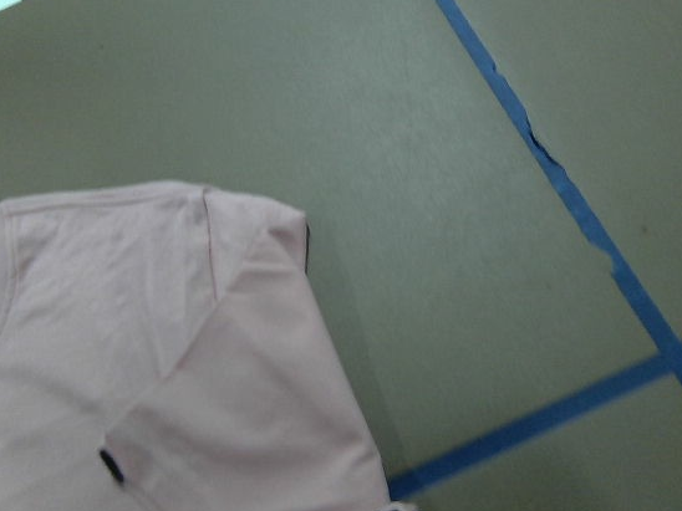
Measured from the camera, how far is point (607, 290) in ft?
0.892

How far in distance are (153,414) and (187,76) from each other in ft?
0.678

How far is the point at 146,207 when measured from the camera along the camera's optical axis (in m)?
0.329

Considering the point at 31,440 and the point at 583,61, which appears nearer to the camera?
the point at 31,440

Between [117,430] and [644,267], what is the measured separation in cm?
26.5

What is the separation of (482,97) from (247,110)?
0.138 meters

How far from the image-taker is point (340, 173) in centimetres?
31.9

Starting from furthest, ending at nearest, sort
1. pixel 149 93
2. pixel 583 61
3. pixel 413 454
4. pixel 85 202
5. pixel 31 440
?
1. pixel 149 93
2. pixel 85 202
3. pixel 583 61
4. pixel 31 440
5. pixel 413 454

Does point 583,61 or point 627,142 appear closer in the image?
point 627,142

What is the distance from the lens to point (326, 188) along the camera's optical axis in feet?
1.039

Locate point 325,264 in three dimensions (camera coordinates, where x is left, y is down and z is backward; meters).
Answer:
(0.008, 0.005, -0.301)

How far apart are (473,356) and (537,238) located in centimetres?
6.8

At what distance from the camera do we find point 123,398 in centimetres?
28.9

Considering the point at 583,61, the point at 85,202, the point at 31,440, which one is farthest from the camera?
the point at 85,202

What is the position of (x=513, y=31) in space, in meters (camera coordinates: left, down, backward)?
(-0.101, -0.132, -0.333)

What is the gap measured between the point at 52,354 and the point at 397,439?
0.185 meters

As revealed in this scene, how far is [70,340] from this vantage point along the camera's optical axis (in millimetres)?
309

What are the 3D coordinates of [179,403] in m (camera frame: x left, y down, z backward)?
(0.077, 0.071, -0.279)

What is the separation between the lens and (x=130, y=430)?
0.282 metres

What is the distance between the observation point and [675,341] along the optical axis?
25.9 cm

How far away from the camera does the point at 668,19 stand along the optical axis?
0.317 metres

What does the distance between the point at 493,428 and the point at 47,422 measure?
0.218m

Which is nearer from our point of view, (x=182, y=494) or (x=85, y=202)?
(x=182, y=494)
